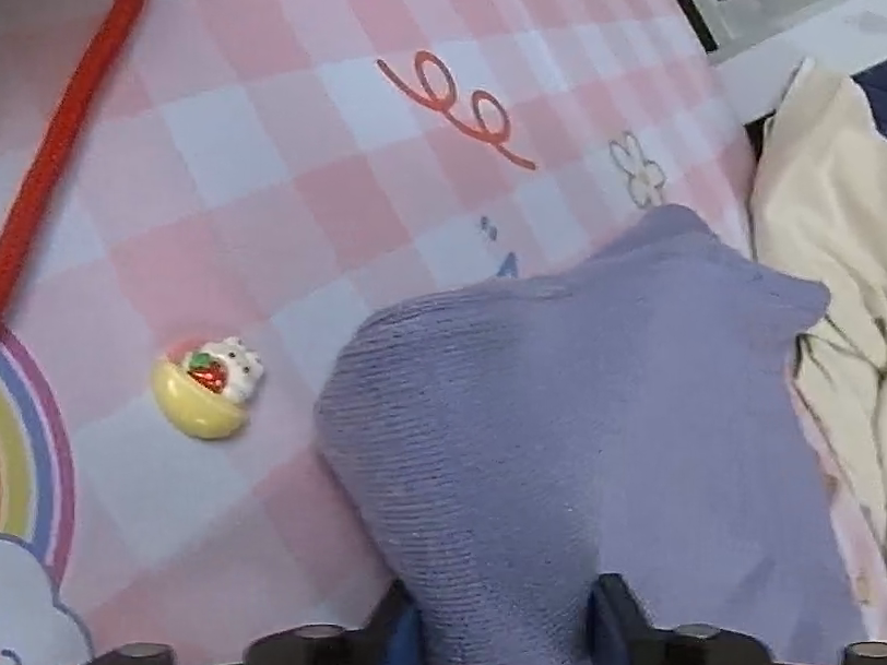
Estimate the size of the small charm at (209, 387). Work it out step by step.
Physical span ≈ 1.8 cm
Endpoints: (196, 346), (227, 438)
Span in pixels = √((227 - 196)² + (438 - 346)²) = 97 px
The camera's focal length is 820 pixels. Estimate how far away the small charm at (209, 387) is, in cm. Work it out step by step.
Distance = focal length × physical span / span in pixels = 820 × 1.8 / 97 = 15.2 cm
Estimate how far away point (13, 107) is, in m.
0.126
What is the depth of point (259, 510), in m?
0.149
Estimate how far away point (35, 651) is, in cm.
10.8
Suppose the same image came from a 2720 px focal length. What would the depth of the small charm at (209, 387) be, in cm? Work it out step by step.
Distance = focal length × physical span / span in pixels = 2720 × 1.8 / 97 = 50.5 cm
